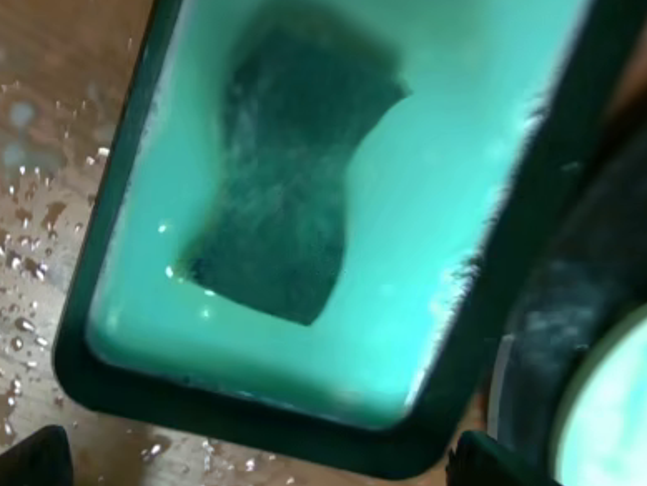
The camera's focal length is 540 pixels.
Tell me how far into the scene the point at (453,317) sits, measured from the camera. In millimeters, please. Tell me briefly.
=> About 283 millimetres from the camera.
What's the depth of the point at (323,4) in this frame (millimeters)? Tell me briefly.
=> 234 millimetres, roughly.
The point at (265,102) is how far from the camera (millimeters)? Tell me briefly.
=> Looks like 237 millimetres.
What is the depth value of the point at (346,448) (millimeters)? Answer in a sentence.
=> It's 276 millimetres away.
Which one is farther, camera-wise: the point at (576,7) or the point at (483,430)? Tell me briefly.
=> Looks like the point at (483,430).
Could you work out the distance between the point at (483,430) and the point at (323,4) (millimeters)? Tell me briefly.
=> About 240 millimetres.
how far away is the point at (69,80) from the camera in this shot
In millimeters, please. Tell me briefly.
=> 221 millimetres, roughly.
